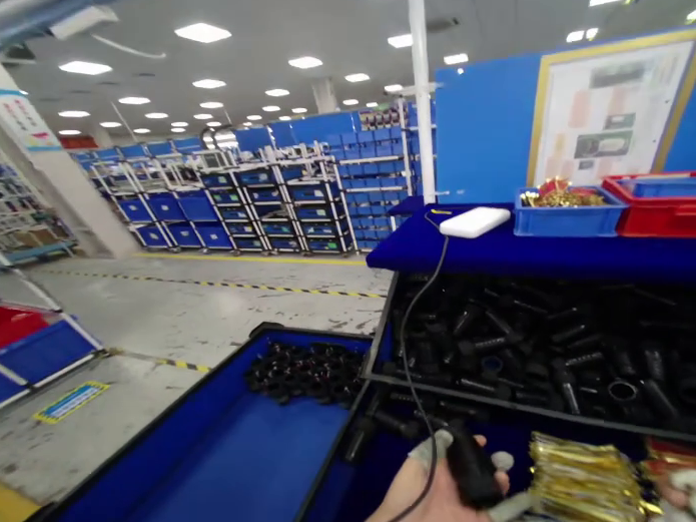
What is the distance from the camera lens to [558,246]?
0.57m

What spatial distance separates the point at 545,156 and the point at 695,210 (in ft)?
1.07

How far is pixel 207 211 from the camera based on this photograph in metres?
4.80

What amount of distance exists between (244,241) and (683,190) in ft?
15.90

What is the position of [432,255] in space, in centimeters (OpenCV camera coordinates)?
(18.7, -1.7, 66.3)

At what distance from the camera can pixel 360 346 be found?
32.65 inches

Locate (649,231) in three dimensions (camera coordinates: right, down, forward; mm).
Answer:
(438, -58, 401)

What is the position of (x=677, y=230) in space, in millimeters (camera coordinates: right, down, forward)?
(469, -58, 388)

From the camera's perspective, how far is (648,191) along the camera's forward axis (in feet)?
1.27

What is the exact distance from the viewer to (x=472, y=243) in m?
0.66

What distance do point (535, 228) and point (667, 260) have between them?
28.0 cm

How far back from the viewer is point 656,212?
1.251ft

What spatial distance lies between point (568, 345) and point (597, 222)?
33.6 centimetres

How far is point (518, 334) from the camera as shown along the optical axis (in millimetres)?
542

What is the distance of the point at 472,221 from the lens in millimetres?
519

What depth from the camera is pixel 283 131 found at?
5.41m

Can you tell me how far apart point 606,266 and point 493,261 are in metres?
0.21
